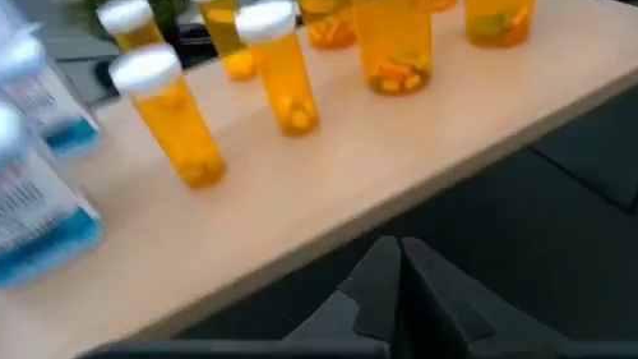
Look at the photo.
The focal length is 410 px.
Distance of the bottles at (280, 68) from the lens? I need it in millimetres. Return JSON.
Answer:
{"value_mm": 192}
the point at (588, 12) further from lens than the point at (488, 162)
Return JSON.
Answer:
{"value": true}
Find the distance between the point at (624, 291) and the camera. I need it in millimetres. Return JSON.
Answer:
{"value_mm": 261}
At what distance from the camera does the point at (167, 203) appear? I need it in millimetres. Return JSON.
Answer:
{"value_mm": 208}
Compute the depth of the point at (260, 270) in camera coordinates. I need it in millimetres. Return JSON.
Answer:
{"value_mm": 167}
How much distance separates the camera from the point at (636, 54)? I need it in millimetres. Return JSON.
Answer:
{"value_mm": 209}
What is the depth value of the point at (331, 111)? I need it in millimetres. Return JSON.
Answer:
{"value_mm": 234}
